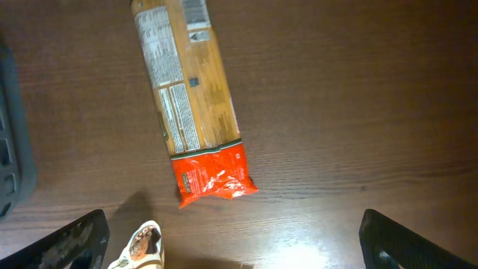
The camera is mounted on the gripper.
Is the gripper pointing at the snack bag located at (180, 47) tightly enough, meaning within 3 cm? (yes/no)
=> no
Distance from the jaw tips to the snack bag located at (180, 47) along the approach axis?
=> 20.7 cm
